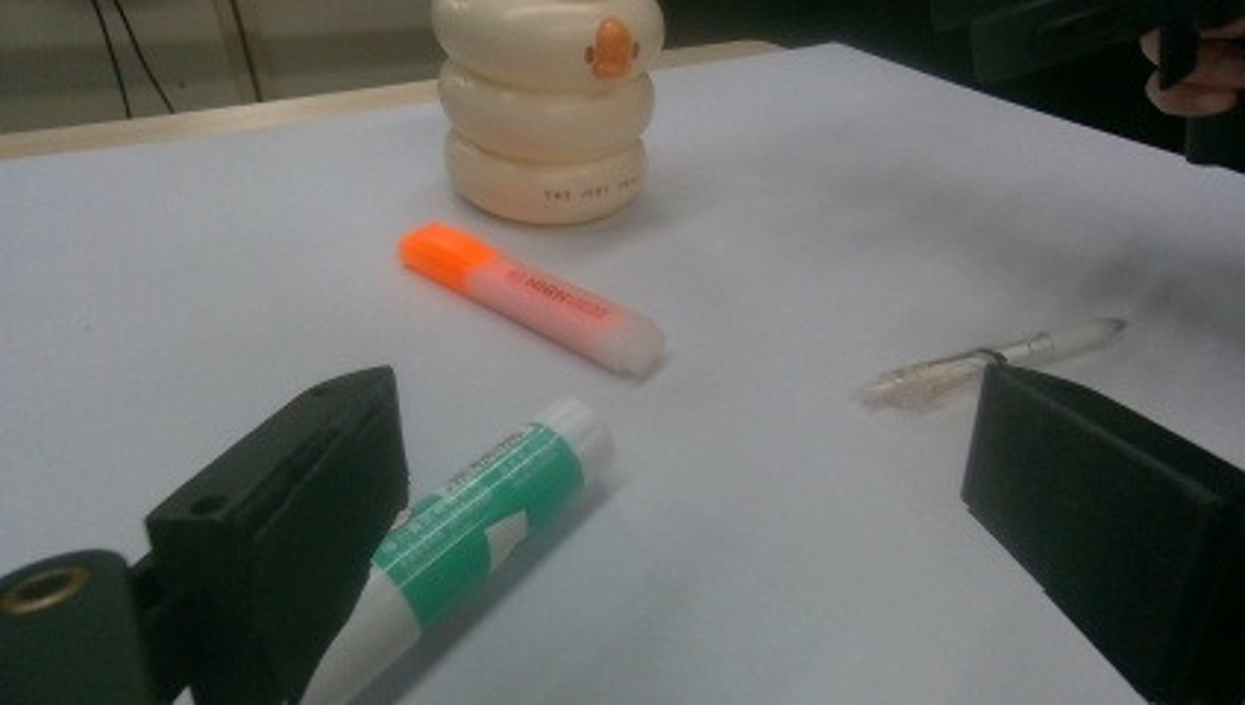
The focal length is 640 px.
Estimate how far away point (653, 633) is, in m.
0.161
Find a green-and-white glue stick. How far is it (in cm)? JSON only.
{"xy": [474, 521], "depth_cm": 15.4}
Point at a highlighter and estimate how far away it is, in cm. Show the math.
Location: (565, 312)
Edge pixels: (521, 321), (544, 274)
Size in the image = √((544 - 521)² + (321 - 274)²) = 52 px
True size ≈ 2.1 cm
Distance from the camera = focal length · true size / size in the image = 640 · 2.1 / 52 = 25.8 cm
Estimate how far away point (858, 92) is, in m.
0.527
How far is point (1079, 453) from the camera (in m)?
0.071
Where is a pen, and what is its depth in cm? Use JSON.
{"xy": [914, 386], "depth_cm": 23.8}
